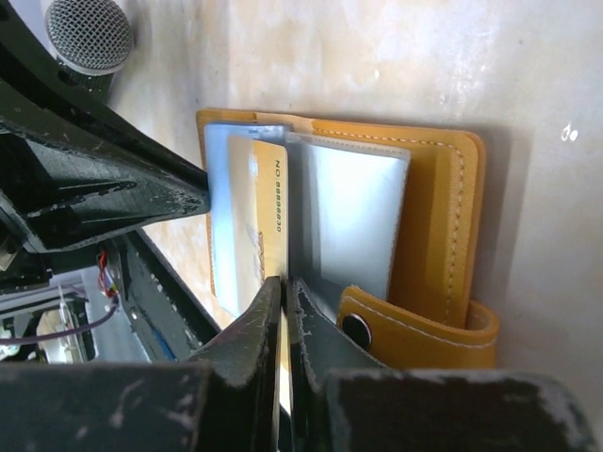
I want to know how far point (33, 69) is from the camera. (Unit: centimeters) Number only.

16.7

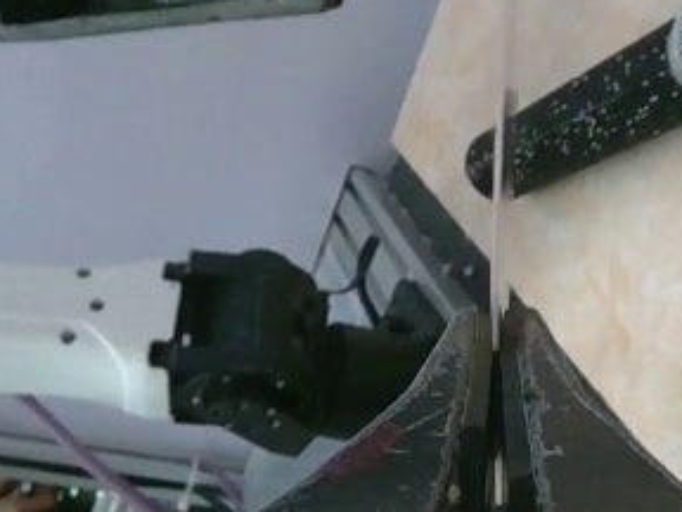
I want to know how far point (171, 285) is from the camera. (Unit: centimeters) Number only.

52.4

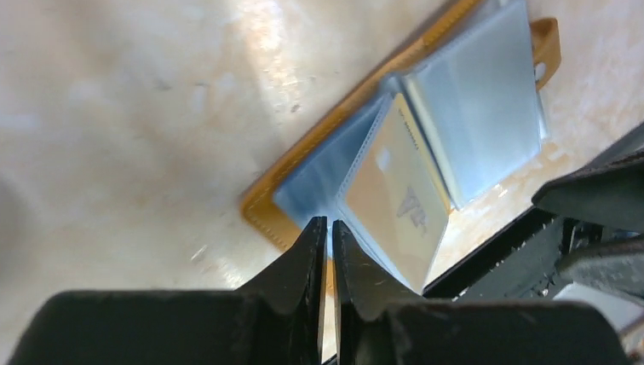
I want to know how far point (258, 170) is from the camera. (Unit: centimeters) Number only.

14.1

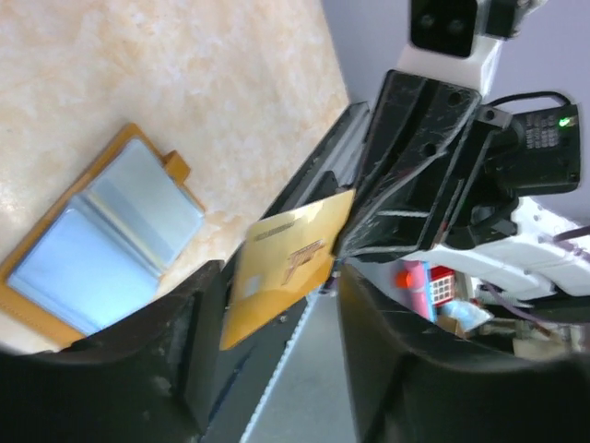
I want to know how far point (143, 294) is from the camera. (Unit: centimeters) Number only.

30.1

